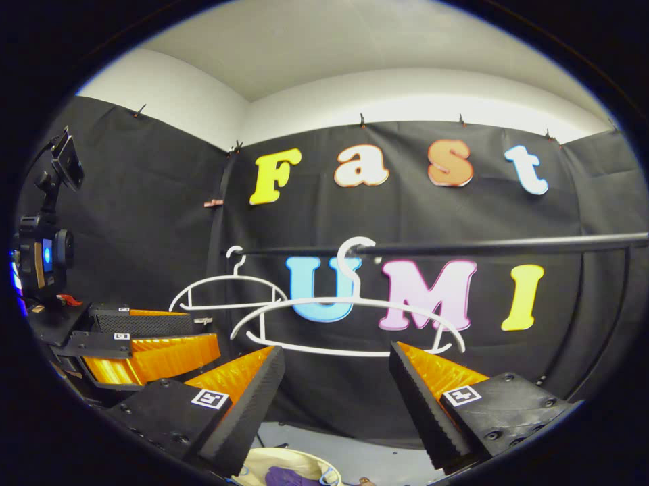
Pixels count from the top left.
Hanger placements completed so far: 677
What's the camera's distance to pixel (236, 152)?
Maybe 1.151 m.
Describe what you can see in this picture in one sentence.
A fisheye view shows my black and orange gripper fingers in front of two white clothes hangers and a dark rail, with colourful letters spelling "Fast UMI" on a black backdrop and another gripper device on the left.
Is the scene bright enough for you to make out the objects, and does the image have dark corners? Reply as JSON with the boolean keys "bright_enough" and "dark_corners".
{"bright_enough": true, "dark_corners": true}
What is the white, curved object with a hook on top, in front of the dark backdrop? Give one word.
Hanger
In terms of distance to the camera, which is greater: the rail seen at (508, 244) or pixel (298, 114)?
Farther: pixel (298, 114)
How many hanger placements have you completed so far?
I have completed 677 hanger placements so far.
